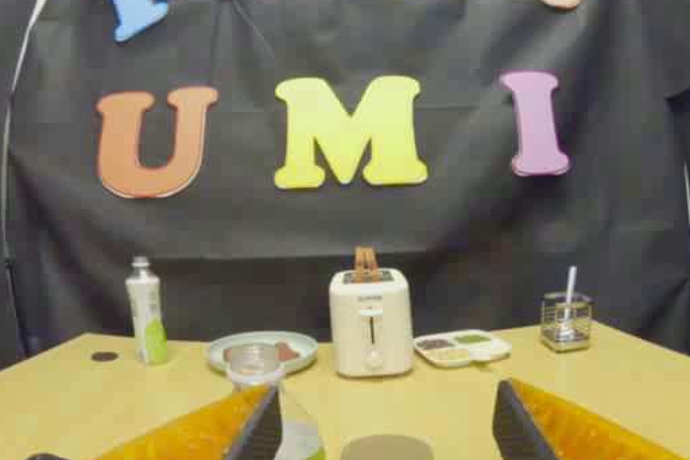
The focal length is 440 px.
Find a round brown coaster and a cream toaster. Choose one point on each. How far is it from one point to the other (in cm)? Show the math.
Round brown coaster: at (379, 456), depth ≈ 37.7 cm
Cream toaster: at (367, 305), depth ≈ 63.0 cm
Offset across the image ≈ 13.1 cm
Depth offset = 63.0 - 37.7 = 25.3 cm
Total distance = sqrt(offset across the image^2 + depth offset^2) = sqrt(13.1^2 + 25.3^2) = 28.5 cm
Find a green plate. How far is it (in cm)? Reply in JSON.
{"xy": [302, 341], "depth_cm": 75.4}
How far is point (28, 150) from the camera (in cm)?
75.4
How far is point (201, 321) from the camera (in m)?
0.851
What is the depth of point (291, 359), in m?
0.670
